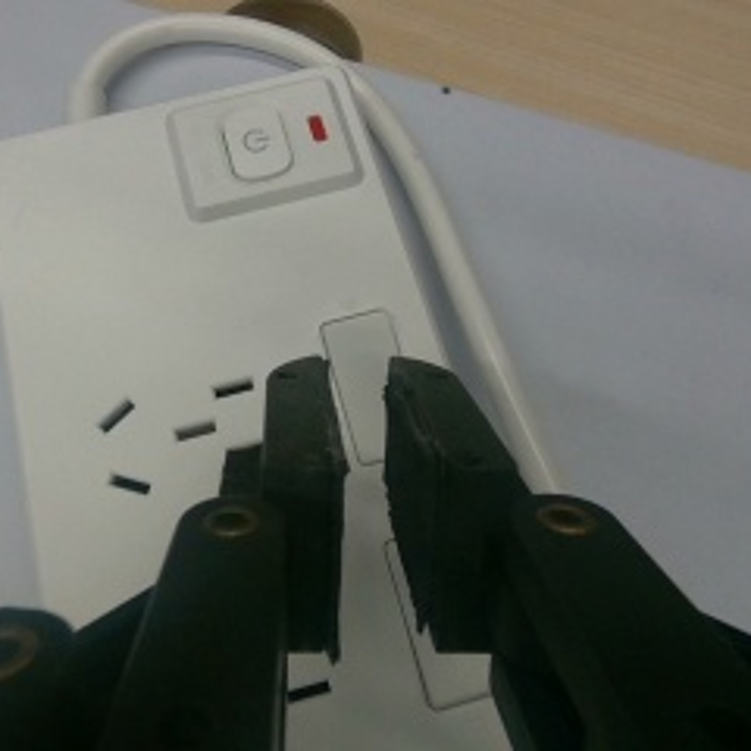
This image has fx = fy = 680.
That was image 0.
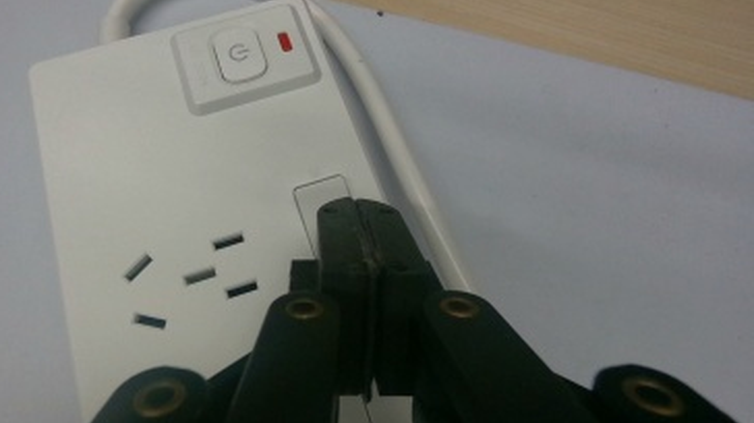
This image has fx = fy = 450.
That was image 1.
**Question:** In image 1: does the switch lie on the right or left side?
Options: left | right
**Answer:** left

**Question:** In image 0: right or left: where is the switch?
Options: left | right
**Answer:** left

